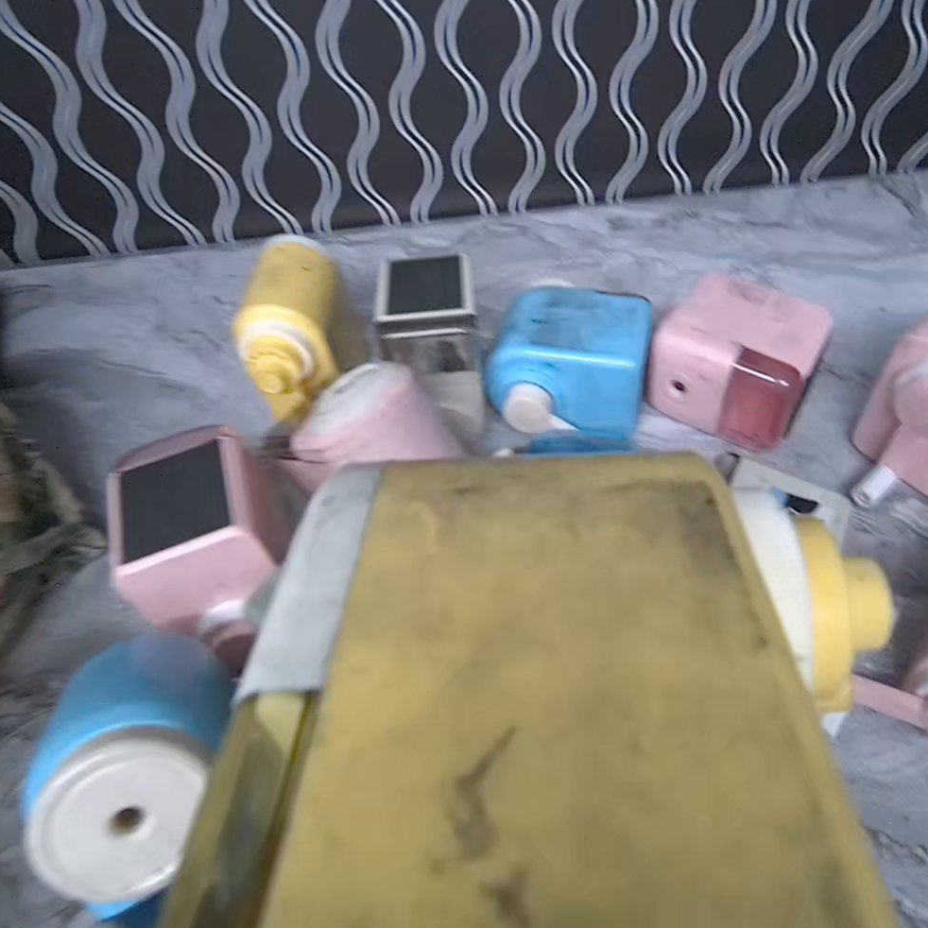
- Width of the pink sharpener at column 734, row 352 please.
- 3.1 inches
- Compare the blue pencil sharpener at column 564, row 368 with the yellow sharpener at column 526, row 848: which one is closer to the camera?
- The yellow sharpener
- If I drew a straight line from the blue pencil sharpener at column 564, row 368 to the yellow sharpener at column 526, row 848, how long would it be?
- 11.2 inches
